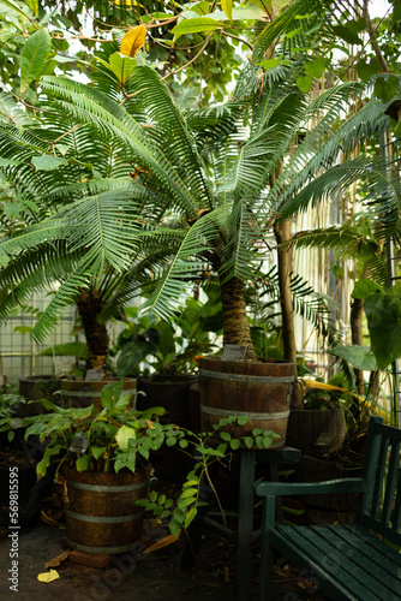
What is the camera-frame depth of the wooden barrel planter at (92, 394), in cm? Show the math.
Edges: (61, 395), (136, 394)
Actual span across the line of sight ≈ 38.5 cm
Apparent span = sqrt((136 - 61)^2 + (395 - 394)^2) = 75 px
Focal length ≈ 510 px
Distance = focal length * actual span / apparent span = 510 * 38.5 / 75 = 261.8 cm
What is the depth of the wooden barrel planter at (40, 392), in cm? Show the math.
Edges: (18, 388), (60, 388)
Actual span across the line of sight ≈ 27.4 cm
Apparent span = 60 - 18 = 42 px
Distance = focal length * actual span / apparent span = 510 * 27.4 / 42 = 332.7 cm
